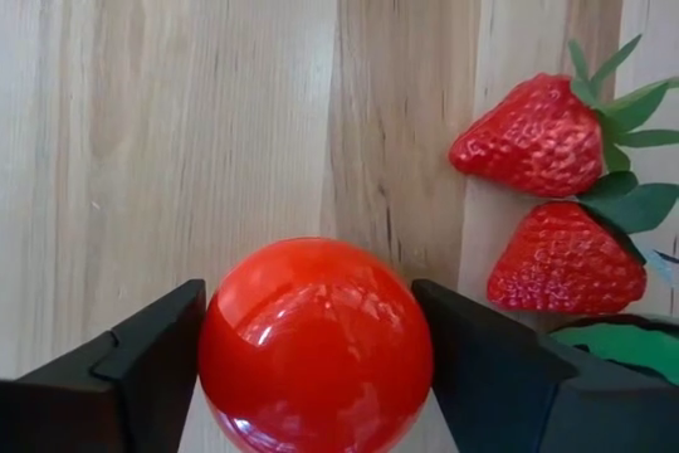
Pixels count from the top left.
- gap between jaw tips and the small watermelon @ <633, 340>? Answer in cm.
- 7.3 centimeters.
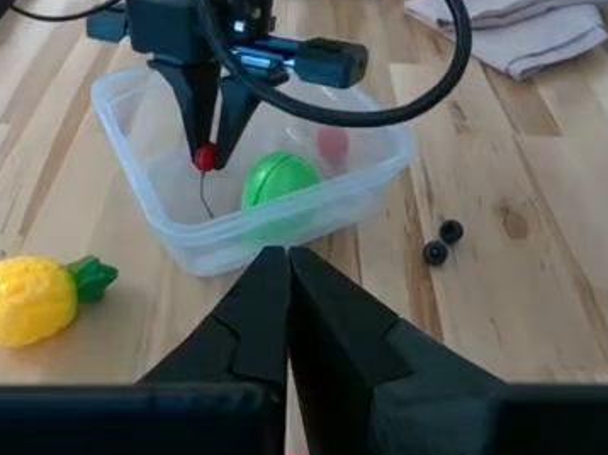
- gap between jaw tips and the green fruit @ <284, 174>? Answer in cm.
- 24.1 centimeters.
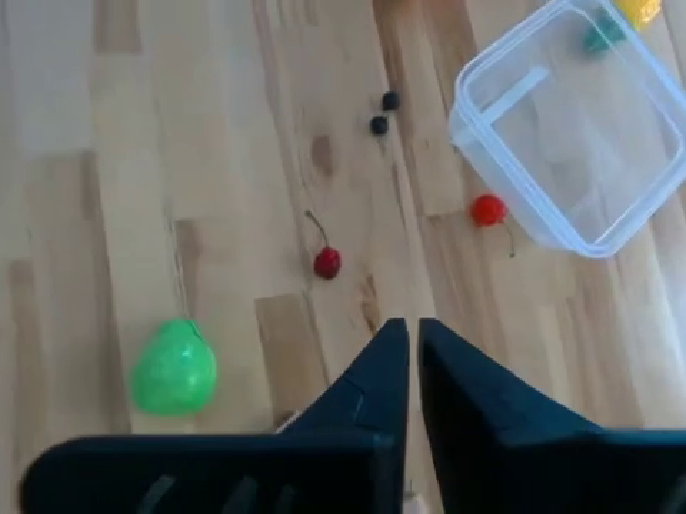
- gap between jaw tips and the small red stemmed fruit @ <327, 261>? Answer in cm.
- 23.3 centimeters.
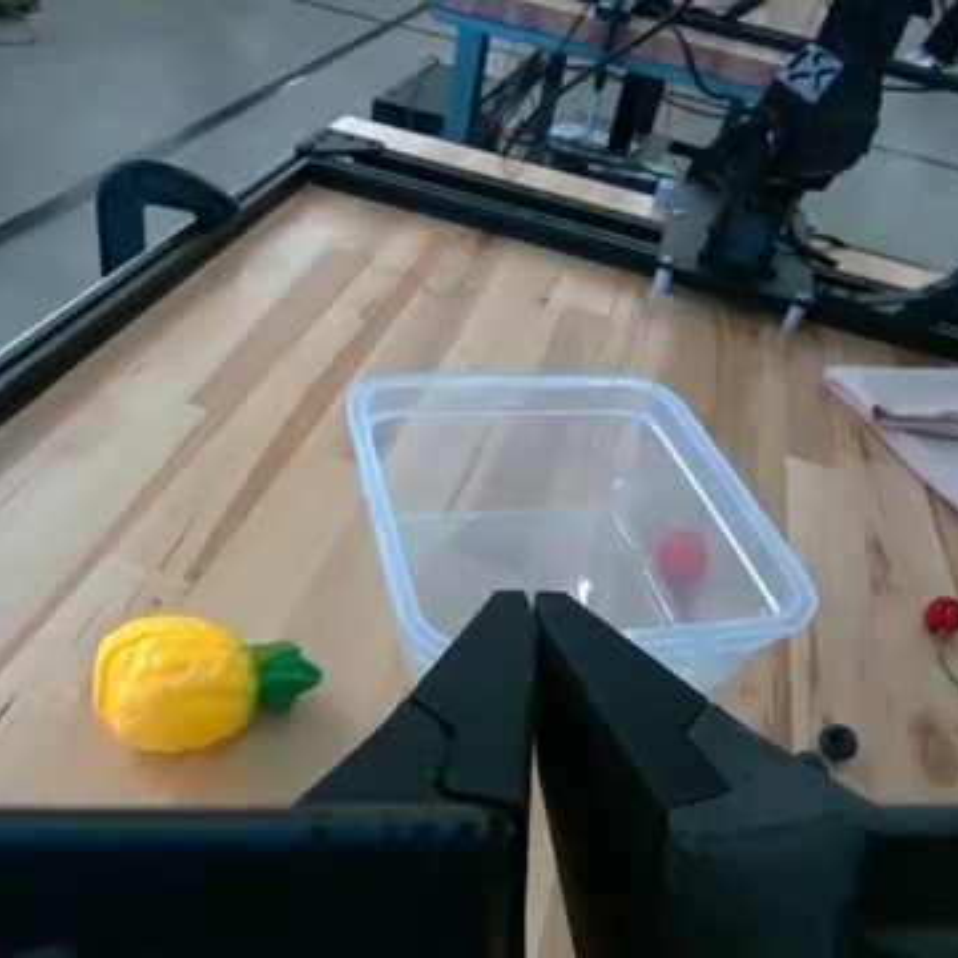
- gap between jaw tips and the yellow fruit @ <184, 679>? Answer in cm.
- 22.0 centimeters.
